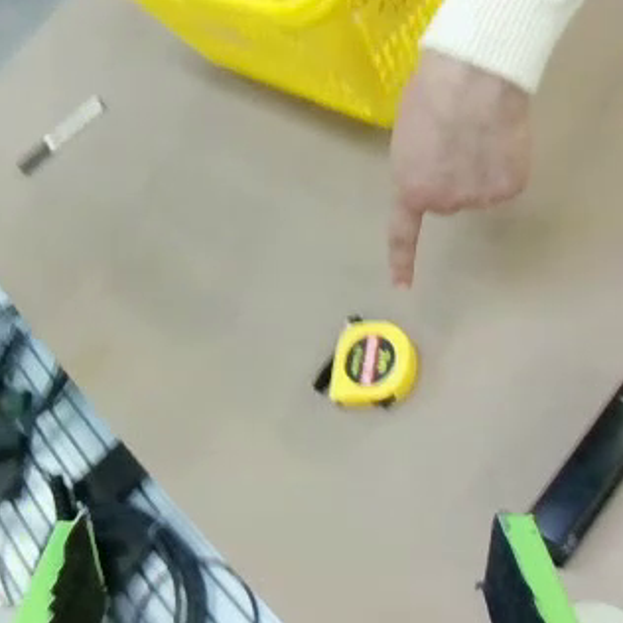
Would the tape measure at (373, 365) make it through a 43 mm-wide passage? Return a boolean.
false
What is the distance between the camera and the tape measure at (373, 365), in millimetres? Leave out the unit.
497
